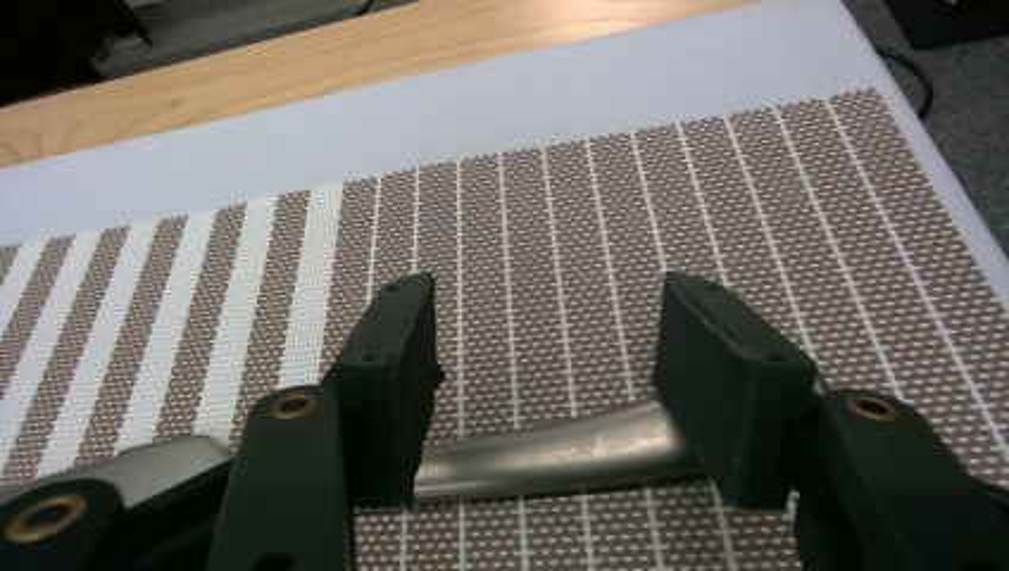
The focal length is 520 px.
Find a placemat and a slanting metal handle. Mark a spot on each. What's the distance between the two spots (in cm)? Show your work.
Placemat: at (172, 315), depth: about 15.7 cm
Slanting metal handle: at (615, 446), depth: about 10.5 cm
Gap in the image plane: about 12.6 cm
Depth gap = 15.7 - 10.5 = 5.2 cm
Distance = sqrt(gap in the image plane^2 + depth gap^2) = sqrt(12.6^2 + 5.2^2) = 13.6 cm
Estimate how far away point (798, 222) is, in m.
0.127
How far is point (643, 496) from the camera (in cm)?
10.5
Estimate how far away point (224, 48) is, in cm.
145.5
